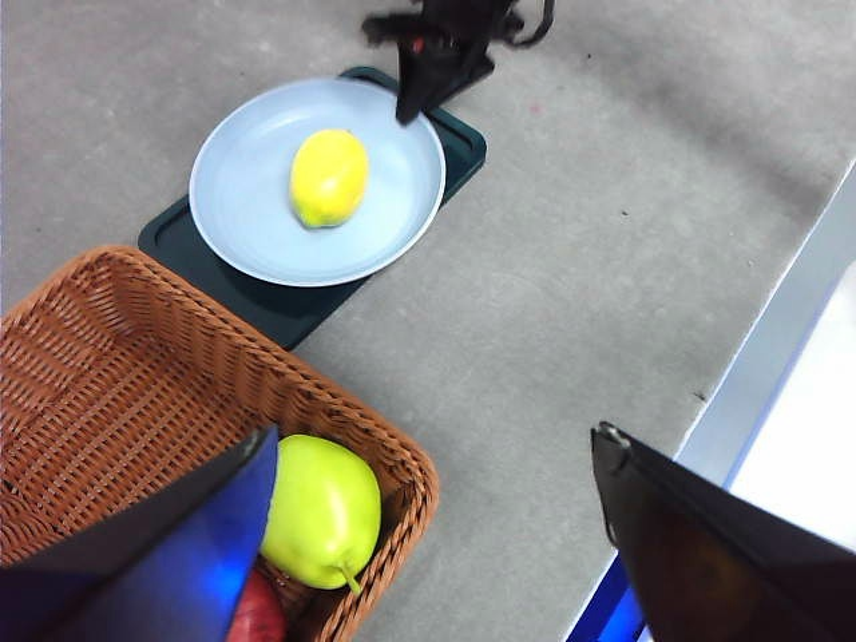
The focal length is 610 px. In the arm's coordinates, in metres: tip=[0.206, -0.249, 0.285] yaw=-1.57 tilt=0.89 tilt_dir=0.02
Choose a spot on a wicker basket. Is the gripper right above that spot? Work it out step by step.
Wicker basket: pixel (122, 363)
Where the gripper would land: (450, 597)
Offset right in the image ≈ -0.229 m
Offset up in the image ≈ 0.151 m
Image right, in the arm's axes = (cos(yaw), sin(yaw)) = (cos(-1.57), sin(-1.57)) = (0.001, -1.000)
Image up, in the arm's axes = (-sin(yaw), cos(yaw)) = (1.000, 0.001)
Move = offset right · image right + offset up · image up = -0.229 · (0.001, -1.000) + 0.151 · (1.000, 0.001) = (0.151, 0.229) m
New position = tip + move = (0.206, -0.249) + (0.151, 0.229) = (0.357, -0.020) m
Distance to move = √(0.151² + 0.229²) = 0.274 m
Lined up (within 0.02 m)? 0.274 ≥ 0.02, so no
